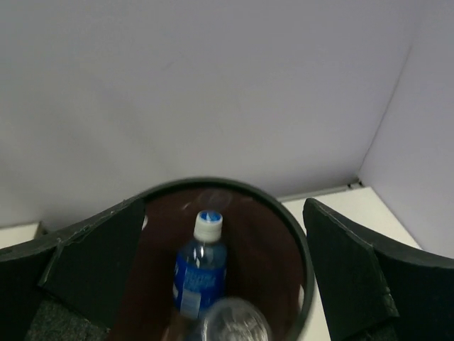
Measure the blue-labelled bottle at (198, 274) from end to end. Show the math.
Real size ≈ 11.1 cm
Endpoints: (196, 317), (203, 211)
Size in pixels = √((203 - 196)² + (317 - 211)²) = 106 px
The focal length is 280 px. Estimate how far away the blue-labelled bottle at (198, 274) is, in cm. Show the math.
Depth = focal length · real size / size in pixels = 280 · 11.1 / 106 = 29.3 cm
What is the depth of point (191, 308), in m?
0.29
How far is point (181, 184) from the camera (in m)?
0.29
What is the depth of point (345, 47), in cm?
44.5
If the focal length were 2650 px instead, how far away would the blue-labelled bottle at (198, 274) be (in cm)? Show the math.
Depth = focal length · real size / size in pixels = 2650 · 11.1 / 106 = 277.5 cm
